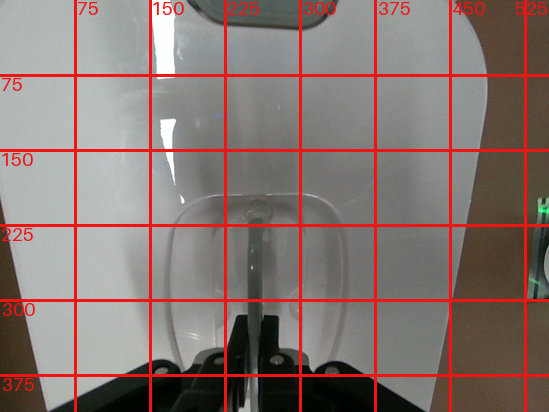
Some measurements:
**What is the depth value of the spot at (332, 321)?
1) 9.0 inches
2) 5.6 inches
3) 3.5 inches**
1

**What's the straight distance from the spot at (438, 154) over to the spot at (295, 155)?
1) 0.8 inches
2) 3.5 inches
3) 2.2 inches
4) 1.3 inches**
2

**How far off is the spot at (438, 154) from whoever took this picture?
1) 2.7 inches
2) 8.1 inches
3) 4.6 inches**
2

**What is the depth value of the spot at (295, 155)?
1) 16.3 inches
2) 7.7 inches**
2

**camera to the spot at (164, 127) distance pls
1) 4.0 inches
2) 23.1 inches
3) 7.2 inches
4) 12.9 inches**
3

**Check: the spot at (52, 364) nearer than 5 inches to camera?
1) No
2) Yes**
1

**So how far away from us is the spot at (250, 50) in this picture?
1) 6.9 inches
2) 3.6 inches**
1

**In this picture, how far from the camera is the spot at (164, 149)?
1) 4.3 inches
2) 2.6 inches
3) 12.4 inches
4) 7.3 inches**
4

